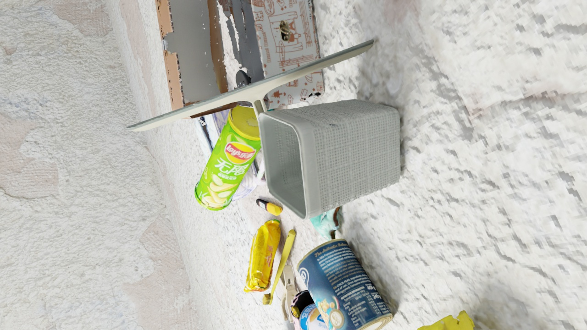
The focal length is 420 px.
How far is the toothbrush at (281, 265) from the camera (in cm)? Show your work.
Edges: (293, 229), (265, 304)
Physical span parallel to the image plane ~ 14.5 cm
Apparent span = sqrt((293 - 265)**2 + (304 - 229)**2) = 80 px
Distance = focal length * physical span / apparent span = 420 * 14.5 / 80 = 76.1 cm
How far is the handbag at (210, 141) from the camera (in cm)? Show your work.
Edges: (213, 113), (250, 193)
Physical span parallel to the image plane ~ 18.0 cm
Apparent span = sqrt((250 - 213)**2 + (193 - 113)**2) = 88 px
Distance = focal length * physical span / apparent span = 420 * 18.0 / 88 = 85.9 cm
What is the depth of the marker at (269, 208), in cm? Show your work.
Edges: (256, 200), (281, 212)
Physical span parallel to the image plane ~ 5.3 cm
Apparent span = sqrt((281 - 256)**2 + (212 - 200)**2) = 28 px
Distance = focal length * physical span / apparent span = 420 * 5.3 / 28 = 79.5 cm
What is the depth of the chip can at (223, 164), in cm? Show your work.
Edges: (252, 107), (206, 208)
Physical span parallel to the image plane ~ 18.6 cm
Apparent span = sqrt((252 - 206)**2 + (208 - 107)**2) = 111 px
Distance = focal length * physical span / apparent span = 420 * 18.6 / 111 = 70.4 cm
